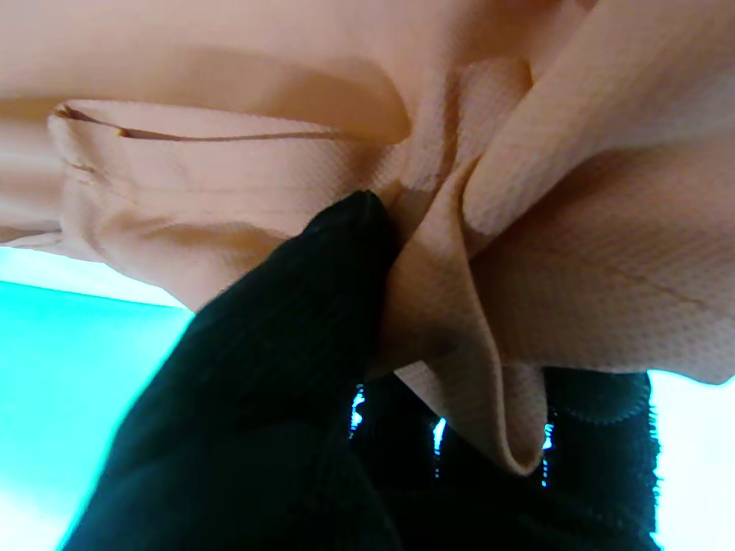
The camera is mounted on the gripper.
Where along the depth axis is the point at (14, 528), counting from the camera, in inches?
Estimated at 15.7in.

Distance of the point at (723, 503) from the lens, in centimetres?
About 28.8cm from the camera.

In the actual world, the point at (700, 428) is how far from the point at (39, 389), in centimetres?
Somewhere around 62.8cm.

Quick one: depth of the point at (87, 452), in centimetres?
Looks like 42.4cm.

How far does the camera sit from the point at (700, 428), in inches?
About 12.0in.

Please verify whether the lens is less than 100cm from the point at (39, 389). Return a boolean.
true

